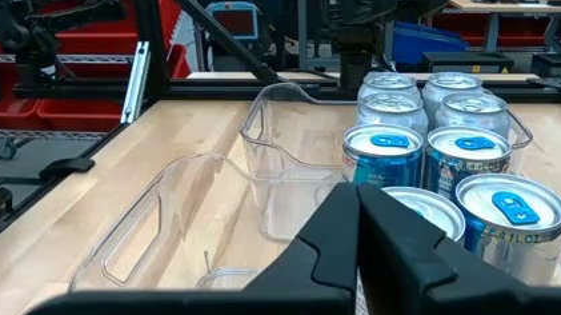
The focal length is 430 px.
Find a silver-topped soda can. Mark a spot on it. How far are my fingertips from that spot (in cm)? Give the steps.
Where the fingertips would meet: at (356, 197), depth ≈ 10.9 cm
Silver-topped soda can: at (468, 150), depth ≈ 26.8 cm
Forward = object depth - fingertip depth = 26.8 - 10.9 = 15.9 cm
Right of the fingertips ≈ 8.5 cm
Down from the fingertips ≈ -0.2 cm
Straight-line distance = √(forward² + right² + down²) = √(15.9² + 8.5² + (-0.2)²) = 18.0 cm
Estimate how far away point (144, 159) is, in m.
0.574
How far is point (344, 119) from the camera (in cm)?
69.9
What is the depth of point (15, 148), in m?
2.693
